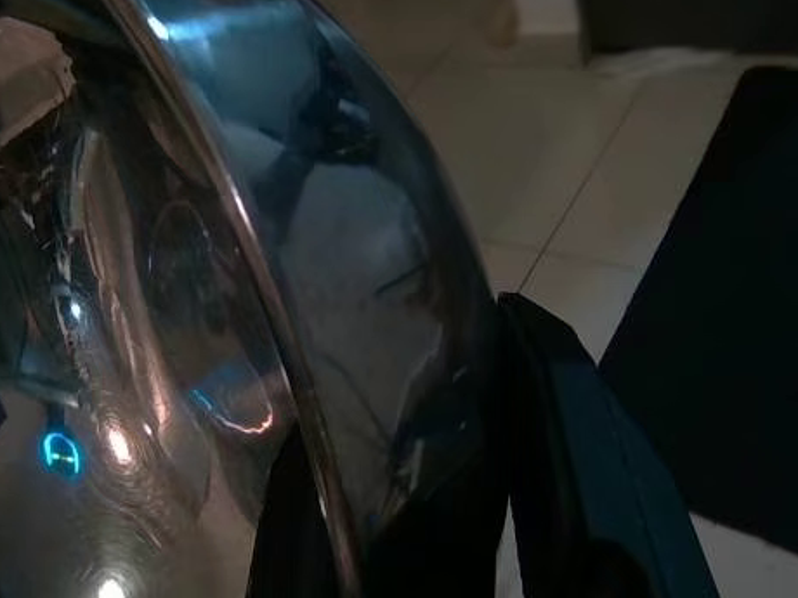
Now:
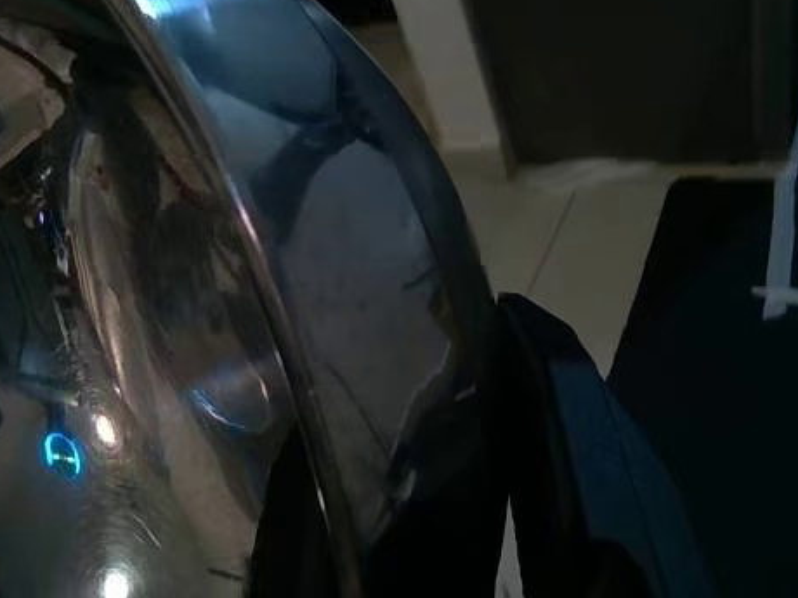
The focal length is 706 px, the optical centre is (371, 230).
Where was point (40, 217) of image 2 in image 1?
moved
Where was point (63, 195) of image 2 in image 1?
moved
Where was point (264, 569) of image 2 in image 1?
on the gripper
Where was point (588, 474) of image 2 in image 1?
on the gripper
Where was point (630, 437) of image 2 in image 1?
on the gripper
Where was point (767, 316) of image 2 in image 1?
out of view
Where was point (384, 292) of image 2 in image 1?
on the gripper
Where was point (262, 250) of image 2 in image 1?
on the gripper
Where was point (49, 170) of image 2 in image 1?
moved
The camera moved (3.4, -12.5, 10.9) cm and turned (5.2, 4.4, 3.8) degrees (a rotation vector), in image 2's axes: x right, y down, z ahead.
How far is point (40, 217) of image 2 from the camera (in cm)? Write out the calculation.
Same point in image 1: it moved, so can't triangulate
Depth ≈ 15.7 cm
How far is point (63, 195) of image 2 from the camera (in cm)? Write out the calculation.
Same point in image 1: it moved, so can't triangulate
Depth ≈ 14.9 cm
